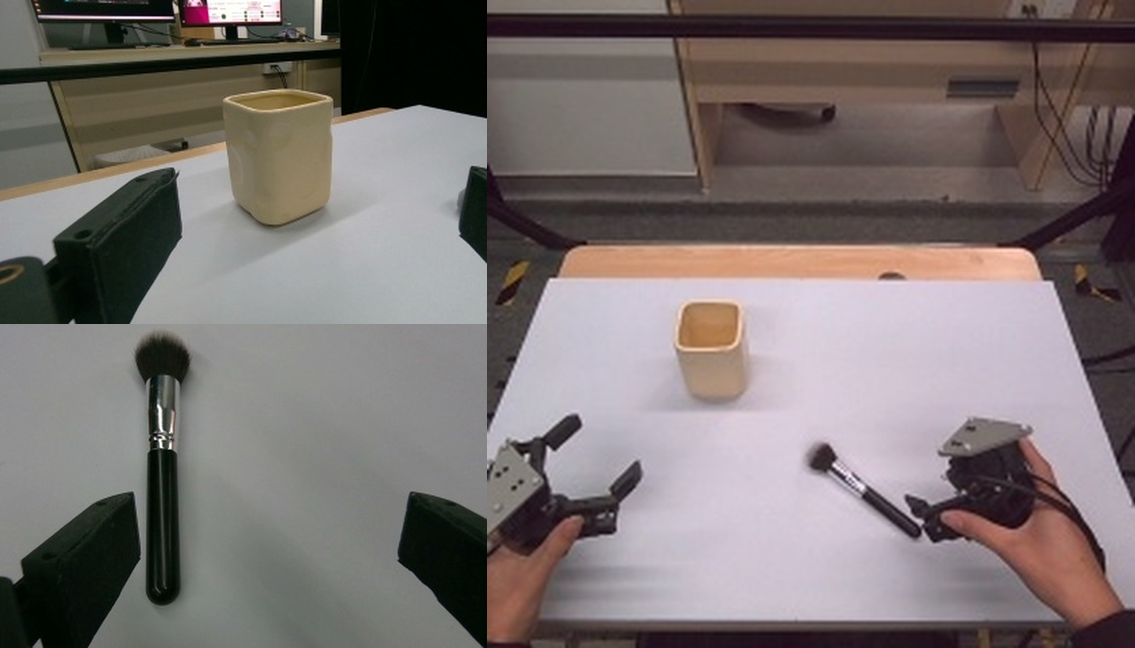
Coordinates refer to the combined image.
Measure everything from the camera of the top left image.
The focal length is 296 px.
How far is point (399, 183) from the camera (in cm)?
34.7
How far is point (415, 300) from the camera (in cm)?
19.4
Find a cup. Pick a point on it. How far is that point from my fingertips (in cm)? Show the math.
Where the fingertips would meet: at (312, 180), depth ≈ 11.4 cm
Cup: at (279, 157), depth ≈ 24.0 cm
Forward = object depth − fingertip depth = 24.0 − 11.4 = 12.6 cm
Right of the fingertips ≈ -1.6 cm
Down from the fingertips ≈ -1.0 cm
Distance = √(forward² + right² + down²) = √(12.6² + (-1.6)² + (-1.0)²) = 12.7 cm
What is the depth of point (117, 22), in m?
1.480
